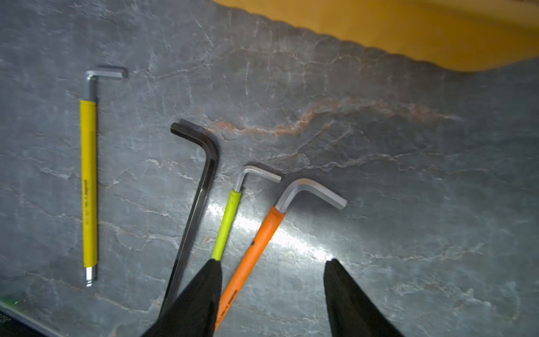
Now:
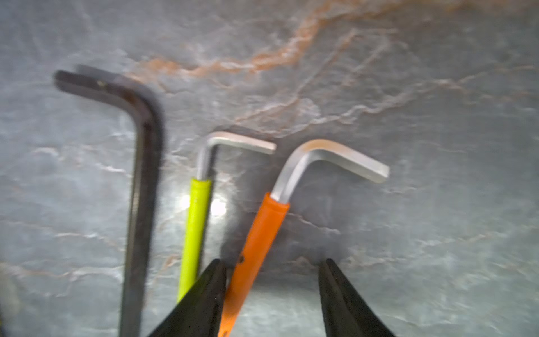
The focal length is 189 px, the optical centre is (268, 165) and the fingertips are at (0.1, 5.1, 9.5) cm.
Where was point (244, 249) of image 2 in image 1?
[255, 238]
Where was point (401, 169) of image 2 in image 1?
[358, 203]
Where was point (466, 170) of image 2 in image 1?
[400, 211]
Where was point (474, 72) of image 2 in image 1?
[403, 152]
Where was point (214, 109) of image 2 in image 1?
[249, 152]
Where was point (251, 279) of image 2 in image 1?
[256, 259]
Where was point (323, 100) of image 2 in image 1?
[312, 156]
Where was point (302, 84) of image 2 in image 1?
[301, 145]
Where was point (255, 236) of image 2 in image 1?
[262, 231]
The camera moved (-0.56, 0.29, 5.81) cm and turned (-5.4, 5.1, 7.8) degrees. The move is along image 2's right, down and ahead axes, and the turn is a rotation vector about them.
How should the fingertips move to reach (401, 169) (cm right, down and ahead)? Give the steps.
Match in image 1: (358, 203)
Lens distortion: small
Corrected for the turn = (358, 203) rotated by (5.4, -5.1, -7.8) degrees = (340, 173)
Disparity in x = 340 - 401 = -61 px
Pixels from centre = 340 - 268 = 72 px
Depth = (focal length · move right - pixels from centre · move ahead) / disparity = (189 · (-0.56) - 72 · 5.81) / (-61) = (-105.84 - 418.32) / (-61) = -524.16 / (-61) = 8.6 cm
Right of the camera = (x - centre x) · depth / focal length = (401 - 268) · 8.6 / 189 = 6.1 cm
Down from the camera = (y - centre y) · depth / focal length = (169 - 165) · 8.6 / 189 = 0.2 cm
Offset = (right, down, depth) - fingertips = (6.1, 0.2, 8.6) - (0.1, 5.1, 9.5) = (6.0, -4.9, -0.9) cm
Between the fingers? no
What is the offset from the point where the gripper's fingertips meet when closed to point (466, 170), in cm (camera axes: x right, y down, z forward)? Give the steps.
Match in image 1: (400, 211)
Lens distortion: small
Corrected for the turn = (400, 211) rotated by (5.4, -5.1, -7.8) degrees = (378, 175)
Disparity in x = 378 - 466 = -88 px
Pixels from centre = 378 - 268 = 110 px
Depth = (focal length · move right - pixels from centre · move ahead) / disparity = (189 · (-0.56) - 110 · 5.81) / (-88) = (-105.84 - 639.1) / (-88) = -744.94 / (-88) = 8.5 cm
Right of the camera = (x - centre x) · depth / focal length = (466 - 268) · 8.5 / 189 = 8.9 cm
Down from the camera = (y - centre y) · depth / focal length = (170 - 165) · 8.5 / 189 = 0.2 cm
Offset = (right, down, depth) - fingertips = (8.9, 0.2, 8.5) - (0.1, 5.1, 9.5) = (8.8, -4.9, -1.0) cm
Between the fingers? no
